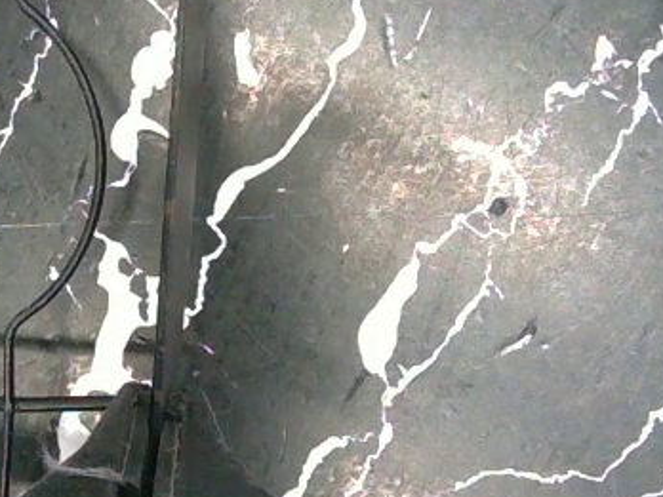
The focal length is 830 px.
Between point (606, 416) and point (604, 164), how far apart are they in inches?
2.17

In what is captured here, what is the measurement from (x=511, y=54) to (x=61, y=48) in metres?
0.094

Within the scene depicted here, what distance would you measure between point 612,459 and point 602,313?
0.110ft

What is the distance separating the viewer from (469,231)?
185 mm

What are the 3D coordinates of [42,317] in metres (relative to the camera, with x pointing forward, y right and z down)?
(0.180, -0.066, 0.015)

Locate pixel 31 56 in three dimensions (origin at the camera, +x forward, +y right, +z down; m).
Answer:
(0.173, -0.065, -0.042)

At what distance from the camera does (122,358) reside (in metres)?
0.182

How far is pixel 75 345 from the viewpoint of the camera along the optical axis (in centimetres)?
18.1

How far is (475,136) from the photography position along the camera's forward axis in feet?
0.598

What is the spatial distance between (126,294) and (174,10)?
62 millimetres

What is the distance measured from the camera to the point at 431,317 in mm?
186

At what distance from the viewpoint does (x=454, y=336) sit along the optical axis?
18.7 centimetres

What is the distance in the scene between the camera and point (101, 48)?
0.174 m

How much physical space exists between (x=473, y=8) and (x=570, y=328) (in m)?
0.071

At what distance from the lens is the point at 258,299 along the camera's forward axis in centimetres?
18.3

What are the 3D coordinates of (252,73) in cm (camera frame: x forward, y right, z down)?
(17.7, -1.7, -3.7)

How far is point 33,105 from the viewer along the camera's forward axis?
0.175 meters

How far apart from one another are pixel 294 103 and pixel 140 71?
34 millimetres
